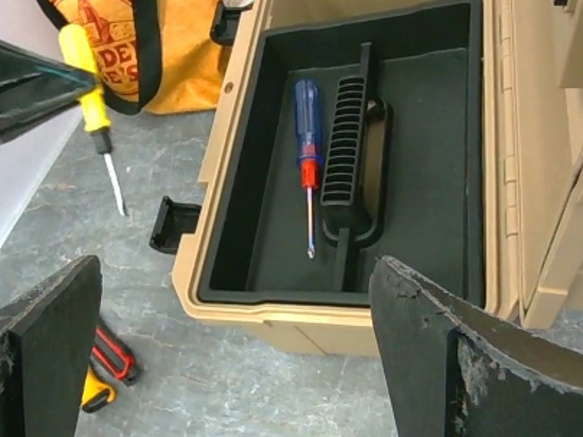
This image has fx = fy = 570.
How far is pixel (234,237) from me, looking through this camera in cm? Round it. Just the number.
47
Need depth of pixel (534,56) from the camera. Report lengths in cm. Round it. Just the number.
41
For this image, determine the depth of pixel (36,346). Report lengths in cm. Round it. Just the number.
10
Please identify which of pixel (217,299) and pixel (159,330) is nearest the camera.
pixel (217,299)
